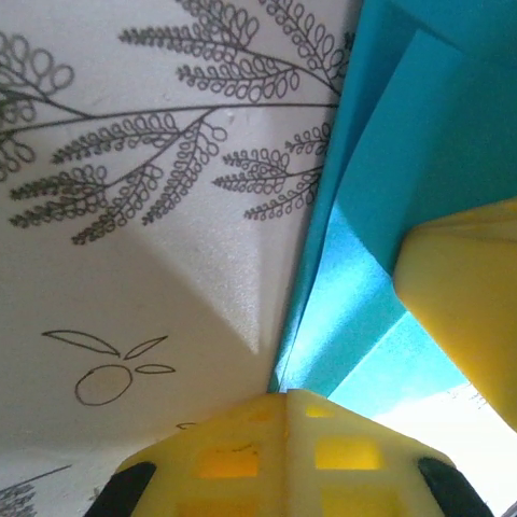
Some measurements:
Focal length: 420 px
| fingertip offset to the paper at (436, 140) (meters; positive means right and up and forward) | [0.030, 0.056, 0.017] |
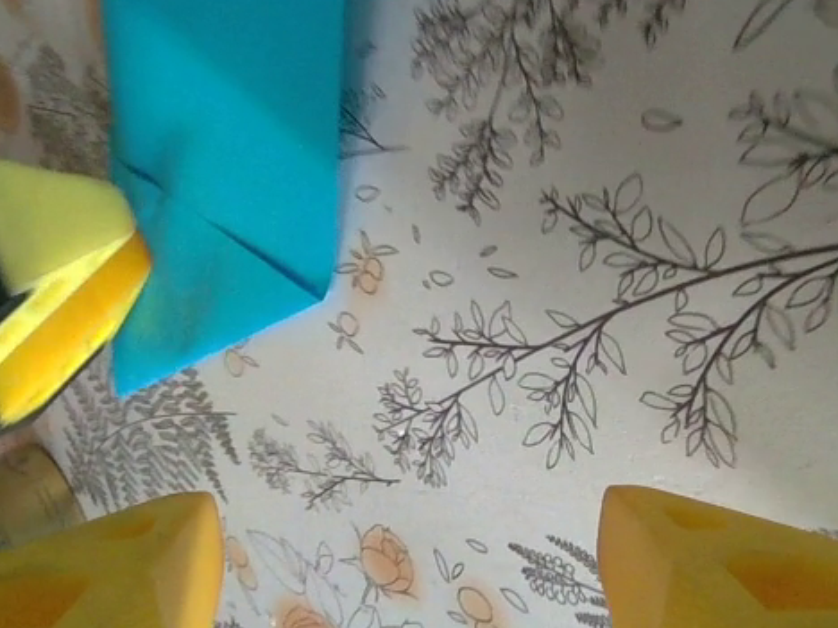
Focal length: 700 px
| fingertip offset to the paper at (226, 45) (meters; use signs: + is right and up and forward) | [-0.039, 0.049, 0.089] |
